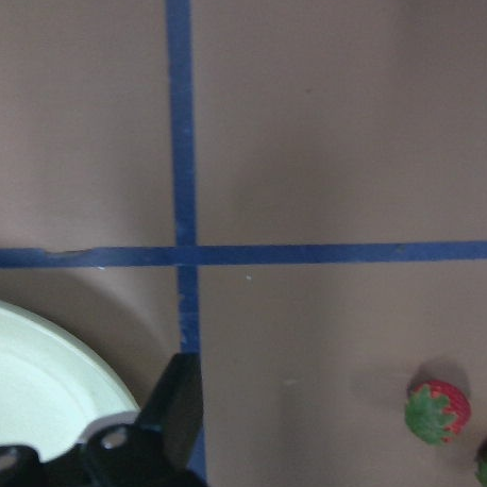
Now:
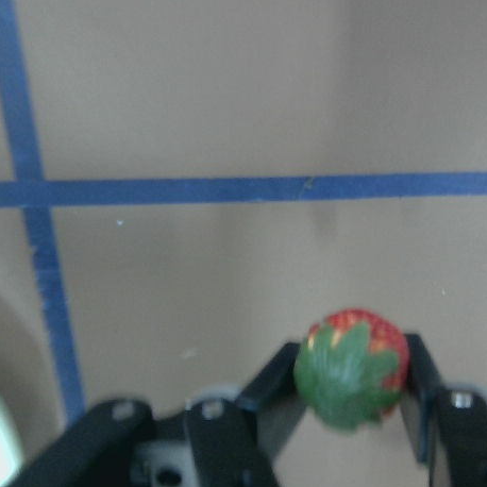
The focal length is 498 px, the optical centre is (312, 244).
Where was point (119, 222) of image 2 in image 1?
[248, 277]
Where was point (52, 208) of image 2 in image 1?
[199, 267]
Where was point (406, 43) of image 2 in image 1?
[485, 139]
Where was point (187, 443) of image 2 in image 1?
on the gripper
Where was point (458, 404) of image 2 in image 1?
on the gripper
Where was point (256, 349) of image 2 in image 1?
[347, 380]
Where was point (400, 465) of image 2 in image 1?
[463, 484]
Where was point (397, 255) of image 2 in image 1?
[469, 306]
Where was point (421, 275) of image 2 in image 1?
out of view
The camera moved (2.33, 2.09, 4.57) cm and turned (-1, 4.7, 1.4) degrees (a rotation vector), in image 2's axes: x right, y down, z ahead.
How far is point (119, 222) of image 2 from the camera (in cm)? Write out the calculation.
Match in image 1: (248, 277)
Lens distortion: small
With the camera's turn undone = (248, 277) rotated by (1, -4.7, -1.4) degrees = (207, 271)
Shift in x = 207 - 119 = 88 px
Pixels from centre = 207 - 312 = -105 px
Depth = (focal length * move right - pixels from centre * move ahead) / shift = (498 * 2.33 - (-105) * 4.57) / 88 = (1160.34 - (-479.85)) / 88 = 1640.19 / 88 = 18.6 cm
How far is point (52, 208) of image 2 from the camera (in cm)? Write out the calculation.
Match in image 1: (199, 267)
Lens distortion: small
With the camera's turn undone = (199, 267) rotated by (1, -4.7, -1.4) degrees = (156, 262)
Shift in x = 156 - 52 = 104 px
Pixels from centre = 156 - 312 = -156 px
Depth = (focal length * move right - pixels from centre * move ahead) / shift = (498 * 2.33 - (-156) * 4.57) / 104 = (1160.34 - (-712.92)) / 104 = 1873.26 / 104 = 18.0 cm
